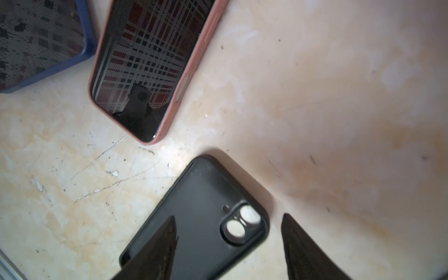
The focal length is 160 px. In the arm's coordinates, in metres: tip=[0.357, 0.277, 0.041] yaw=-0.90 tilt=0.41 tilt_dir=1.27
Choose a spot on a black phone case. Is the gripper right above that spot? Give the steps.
Black phone case: pixel (206, 188)
Spot straight below the gripper: (233, 202)
Error right in the picture ≈ -0.022 m
Error up in the picture ≈ 0.008 m
Picture right, in the arm's axes = (cos(yaw), sin(yaw)) = (cos(-0.90), sin(-0.90)) = (0.622, -0.783)
Picture up, in the arm's axes = (-sin(yaw), cos(yaw)) = (0.783, 0.622)
Move = error right × picture right + error up × picture up = -0.022 × (0.622, -0.783) + 0.008 × (0.783, 0.622) = (-0.007, 0.022) m
Target = tip + move = (0.357, 0.277) + (-0.007, 0.022) = (0.350, 0.299) m
Distance to move = √((-0.007)² + 0.022²) = 0.023 m
Lined up (within 0.02 m)? 0.023 ≥ 0.02, so no
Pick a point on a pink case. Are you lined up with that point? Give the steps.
Pink case: pixel (184, 83)
Spot straight below the gripper: (233, 202)
Error right in the picture ≈ -0.034 m
Error up in the picture ≈ 0.083 m
Picture right, in the arm's axes = (cos(yaw), sin(yaw)) = (cos(-0.90), sin(-0.90)) = (0.622, -0.783)
Picture up, in the arm's axes = (-sin(yaw), cos(yaw)) = (0.783, 0.622)
Move = error right × picture right + error up × picture up = -0.034 × (0.622, -0.783) + 0.083 × (0.783, 0.622) = (0.044, 0.078) m
Target = tip + move = (0.357, 0.277) + (0.044, 0.078) = (0.401, 0.355) m
Distance to move = √(0.044² + 0.078²) = 0.090 m
Lined up (within 0.02 m)? 0.090 ≥ 0.02, so no
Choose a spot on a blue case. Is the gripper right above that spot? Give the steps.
Blue case: pixel (45, 28)
Spot straight below the gripper: (233, 202)
Error right in the picture ≈ -0.156 m
Error up in the picture ≈ 0.128 m
Picture right, in the arm's axes = (cos(yaw), sin(yaw)) = (cos(-0.90), sin(-0.90)) = (0.622, -0.783)
Picture up, in the arm's axes = (-sin(yaw), cos(yaw)) = (0.783, 0.622)
Move = error right × picture right + error up × picture up = -0.156 × (0.622, -0.783) + 0.128 × (0.783, 0.622) = (0.003, 0.202) m
Target = tip + move = (0.357, 0.277) + (0.003, 0.202) = (0.360, 0.479) m
Distance to move = √(0.003² + 0.202²) = 0.202 m
Lined up (within 0.02 m)? 0.202 ≥ 0.02, so no
